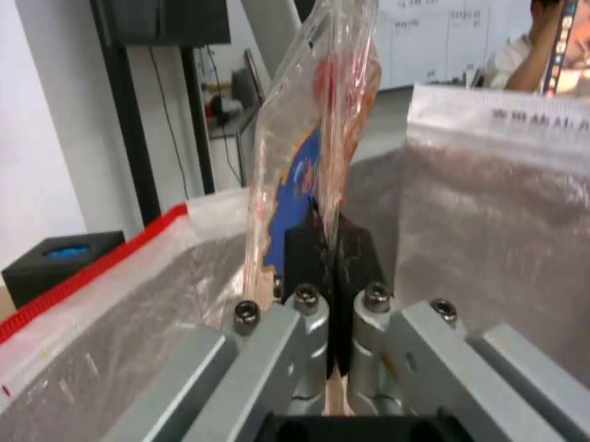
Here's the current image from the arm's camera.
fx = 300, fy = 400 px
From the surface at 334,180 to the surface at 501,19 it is 323 cm.
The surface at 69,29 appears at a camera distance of 72 cm.
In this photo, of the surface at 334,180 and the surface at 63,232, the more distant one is the surface at 63,232.
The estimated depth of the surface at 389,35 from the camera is 246 cm.
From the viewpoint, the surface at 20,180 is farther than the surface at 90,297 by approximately 55 cm.
